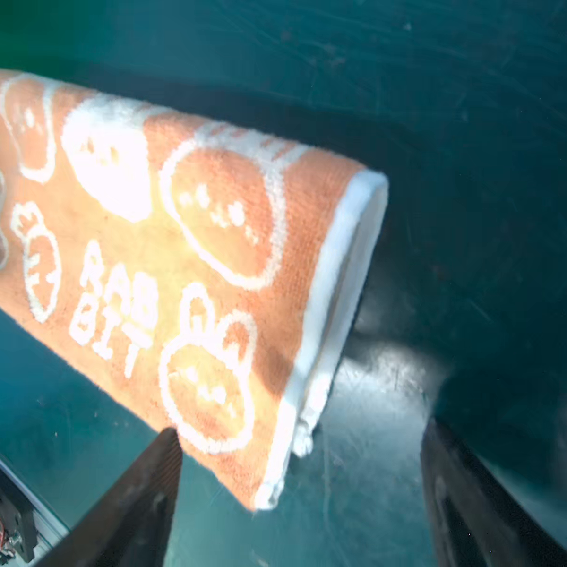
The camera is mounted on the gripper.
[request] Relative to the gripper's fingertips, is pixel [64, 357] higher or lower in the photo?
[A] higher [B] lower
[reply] A
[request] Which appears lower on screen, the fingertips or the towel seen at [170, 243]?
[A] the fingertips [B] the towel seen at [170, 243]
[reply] A
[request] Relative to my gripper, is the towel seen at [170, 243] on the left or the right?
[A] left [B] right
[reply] A
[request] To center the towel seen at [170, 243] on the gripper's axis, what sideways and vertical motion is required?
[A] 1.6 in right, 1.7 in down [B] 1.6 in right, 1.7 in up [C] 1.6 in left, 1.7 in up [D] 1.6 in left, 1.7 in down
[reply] C
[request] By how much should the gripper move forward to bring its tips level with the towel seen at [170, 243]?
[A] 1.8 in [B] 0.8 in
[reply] A
